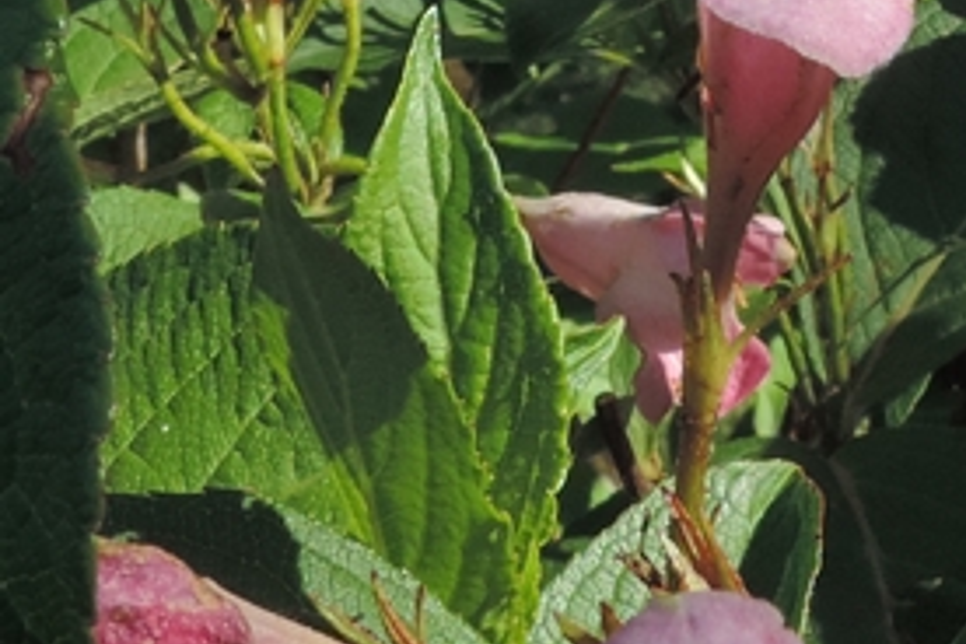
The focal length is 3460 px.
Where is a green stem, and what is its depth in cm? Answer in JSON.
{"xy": [208, 131], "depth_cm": 23.4}
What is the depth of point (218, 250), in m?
0.20
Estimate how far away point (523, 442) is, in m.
0.19
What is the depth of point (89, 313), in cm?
13.8
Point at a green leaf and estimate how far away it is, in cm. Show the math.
Pixel: (467, 288)
Opposite edges: (425, 22), (537, 568)
Apparent size = √((537 - 425)² + (568 - 22)²) = 557 px
True size ≈ 3.0 cm
Depth = focal length × true size / apparent size = 3460 × 3.0 / 557 = 18.6 cm
